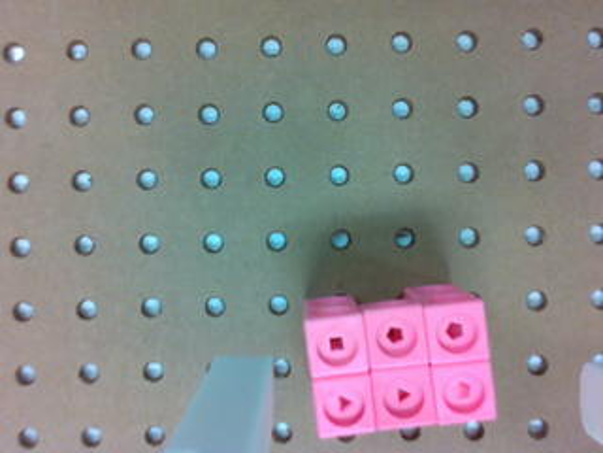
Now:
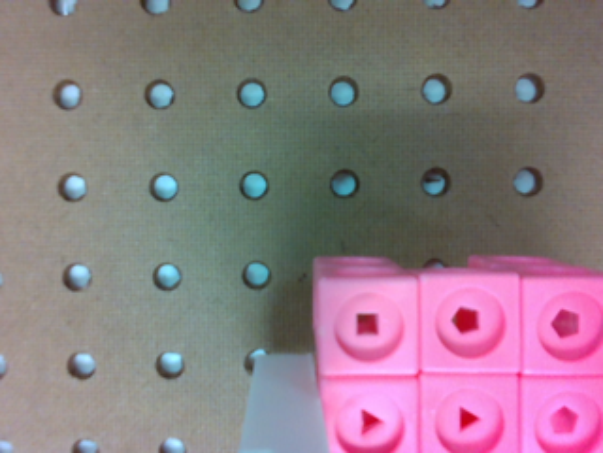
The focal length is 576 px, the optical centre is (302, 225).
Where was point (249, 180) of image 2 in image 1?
[273, 237]
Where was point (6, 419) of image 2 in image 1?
[97, 412]
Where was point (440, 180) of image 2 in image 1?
[408, 235]
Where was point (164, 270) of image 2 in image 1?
[213, 302]
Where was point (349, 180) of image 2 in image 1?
[344, 236]
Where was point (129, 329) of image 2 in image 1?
[187, 344]
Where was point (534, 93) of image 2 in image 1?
[472, 175]
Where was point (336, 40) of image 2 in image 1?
[333, 140]
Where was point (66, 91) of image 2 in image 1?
[146, 176]
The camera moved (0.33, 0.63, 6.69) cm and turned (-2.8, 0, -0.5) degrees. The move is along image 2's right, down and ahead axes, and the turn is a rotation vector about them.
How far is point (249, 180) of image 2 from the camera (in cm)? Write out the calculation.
Match in image 1: (273, 237)
Lens distortion: small
Without the rotation = (273, 237) rotated by (2.8, 0, 0.5) degrees = (273, 209)
Parallax in y = 209 - 180 = 29 px
Pixels from centre = 209 - 225 = -16 px
Depth = (focal length * move down - pixels from centre * move ahead) / parallax = (576 * 0.63 - (-16) * 6.69) / 29 = (362.88 - (-107.04)) / 29 = 469.92 / 29 = 16.2 cm
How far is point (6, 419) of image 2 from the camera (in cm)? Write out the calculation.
Match in image 1: (97, 412)
Lens distortion: small
Without the rotation = (97, 412) rotated by (2.8, 0, 0.5) degrees = (98, 380)
Parallax in x = 98 - 6 = 92 px
Pixels from centre = 98 - 302 = -204 px
Depth = (focal length * move right - pixels from centre * move ahead) / parallax = (576 * 0.33 - (-204) * 6.69) / 92 = (190.08 - (-1364.76)) / 92 = 1554.84 / 92 = 16.9 cm
